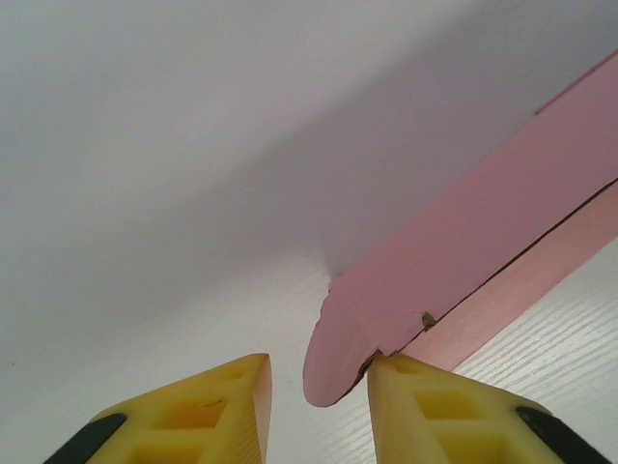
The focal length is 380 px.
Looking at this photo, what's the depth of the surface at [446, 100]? 21.8 centimeters
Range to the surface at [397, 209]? 21.6 centimeters
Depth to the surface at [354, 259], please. 21.5 centimeters
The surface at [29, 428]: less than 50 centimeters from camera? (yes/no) Yes
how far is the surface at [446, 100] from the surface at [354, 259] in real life 10.6 centimeters
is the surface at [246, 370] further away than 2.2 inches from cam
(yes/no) Yes
